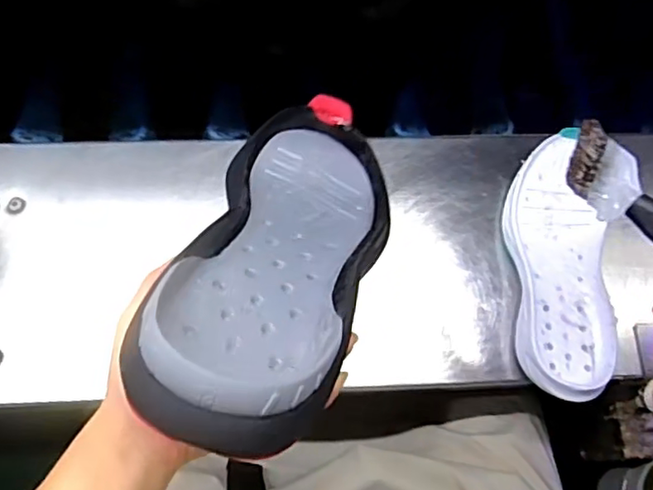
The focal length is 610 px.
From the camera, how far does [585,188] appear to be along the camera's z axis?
346 millimetres

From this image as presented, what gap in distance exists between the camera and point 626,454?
0.560 meters

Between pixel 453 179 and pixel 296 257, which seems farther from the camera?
pixel 453 179

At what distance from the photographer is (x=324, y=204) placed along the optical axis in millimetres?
456

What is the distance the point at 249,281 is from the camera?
355 mm

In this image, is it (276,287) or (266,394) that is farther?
(276,287)

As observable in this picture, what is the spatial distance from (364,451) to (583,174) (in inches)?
13.34

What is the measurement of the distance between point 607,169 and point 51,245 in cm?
45.6

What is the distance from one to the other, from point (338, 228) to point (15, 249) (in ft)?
1.008

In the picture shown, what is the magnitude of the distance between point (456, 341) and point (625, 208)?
236mm

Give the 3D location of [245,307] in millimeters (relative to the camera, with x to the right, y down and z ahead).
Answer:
(-44, 34, 337)

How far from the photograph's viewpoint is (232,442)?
0.945 ft

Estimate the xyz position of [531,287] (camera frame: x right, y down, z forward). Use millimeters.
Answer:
(173, 36, 514)

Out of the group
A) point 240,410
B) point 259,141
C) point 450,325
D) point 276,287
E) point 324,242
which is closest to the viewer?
point 240,410

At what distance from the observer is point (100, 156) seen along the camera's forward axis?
1.837 feet

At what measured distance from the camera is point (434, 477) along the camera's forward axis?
530 mm

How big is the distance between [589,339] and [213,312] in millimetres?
334

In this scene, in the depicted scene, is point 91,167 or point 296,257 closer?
point 296,257

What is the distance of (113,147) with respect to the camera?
564 millimetres

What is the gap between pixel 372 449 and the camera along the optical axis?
0.567 meters

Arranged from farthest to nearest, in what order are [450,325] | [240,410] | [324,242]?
[450,325] > [324,242] > [240,410]

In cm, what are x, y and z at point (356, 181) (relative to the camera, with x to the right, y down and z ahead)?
(2.4, -5.0, 48.6)

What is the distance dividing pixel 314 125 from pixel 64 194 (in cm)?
23.4
